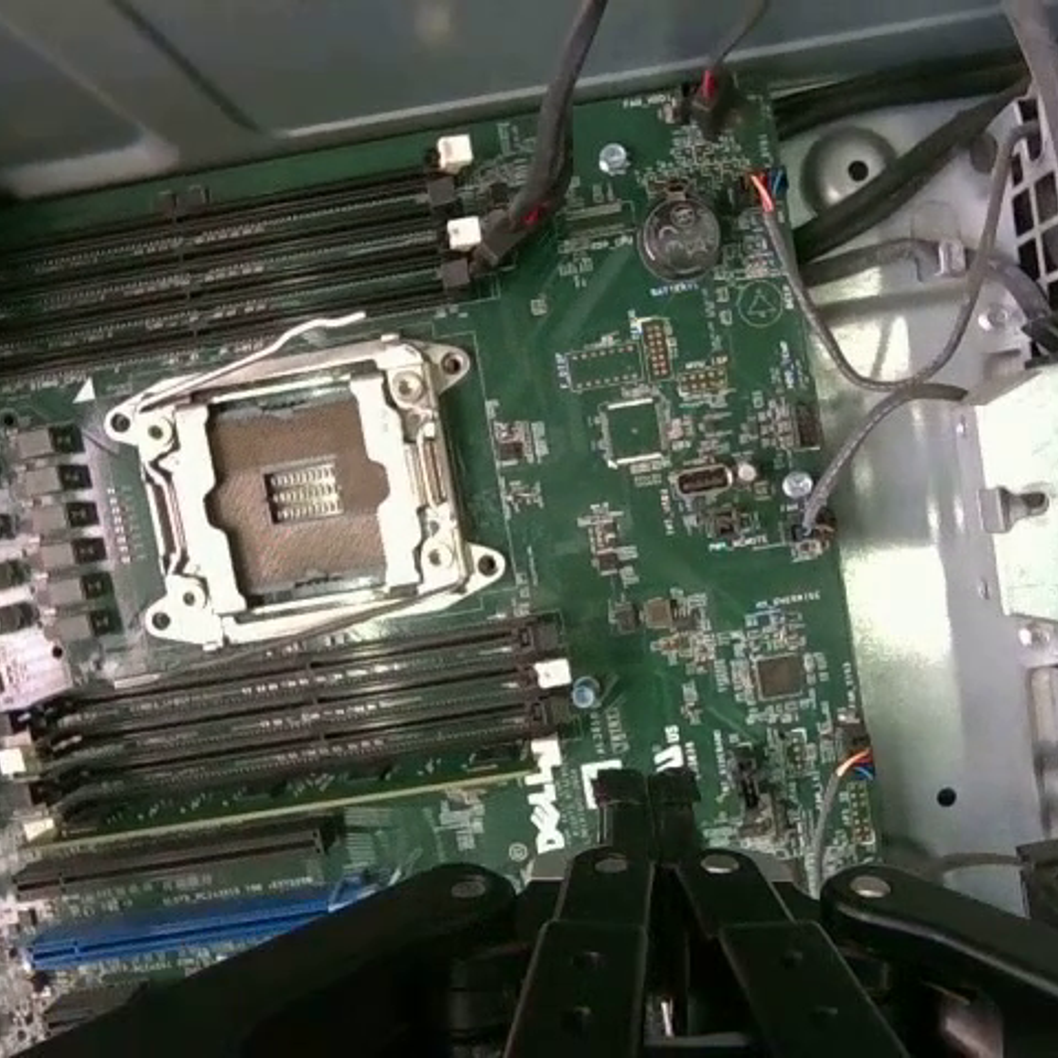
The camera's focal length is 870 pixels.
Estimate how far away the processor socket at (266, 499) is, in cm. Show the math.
Actual size ≈ 8.3 cm
Endpoints: (154, 519), (449, 467)
Apparent size = √((449 − 154)² + (519 − 467)²) = 300 px
Distance from the camera = focal length × actual size ÷ apparent size = 870 × 8.3 ÷ 300 = 24.1 cm
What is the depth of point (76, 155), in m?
0.23
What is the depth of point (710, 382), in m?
0.24
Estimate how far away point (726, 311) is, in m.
0.24
